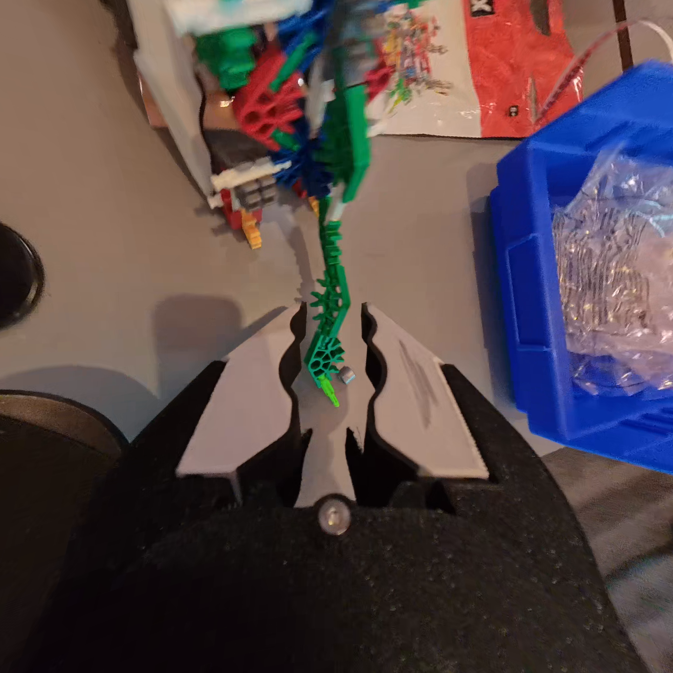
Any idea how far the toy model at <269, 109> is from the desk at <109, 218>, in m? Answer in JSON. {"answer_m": 0.124}
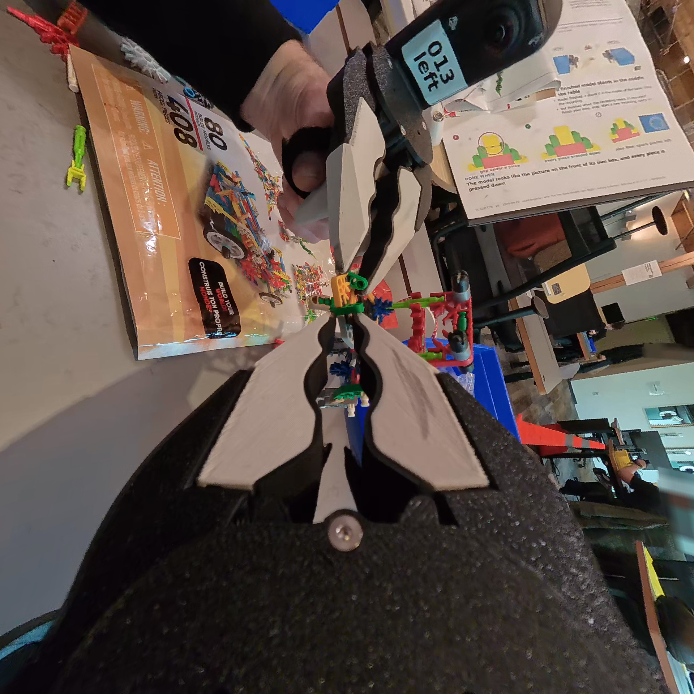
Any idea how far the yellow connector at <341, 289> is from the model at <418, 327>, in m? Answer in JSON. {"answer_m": 0.052}
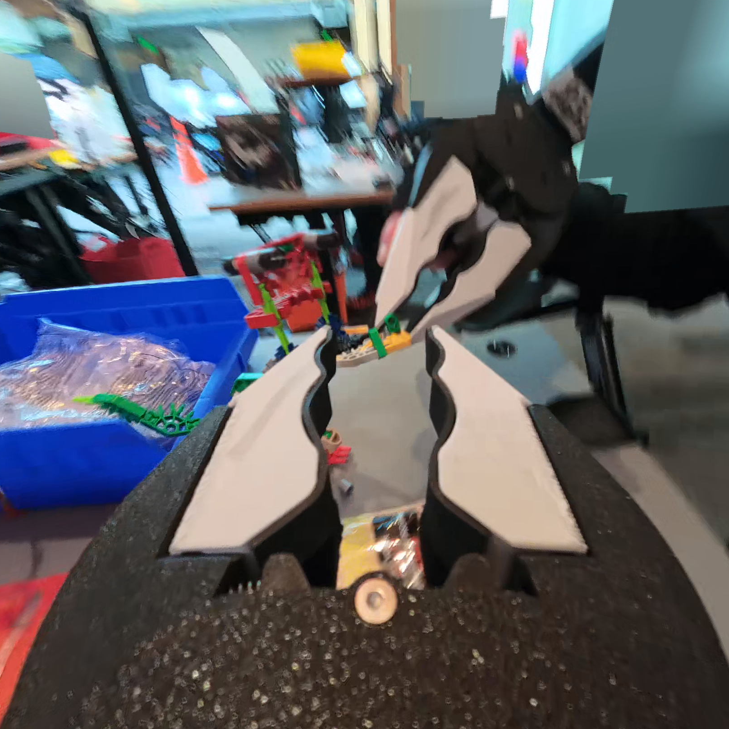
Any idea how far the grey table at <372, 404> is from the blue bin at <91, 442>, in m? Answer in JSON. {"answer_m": 0.218}
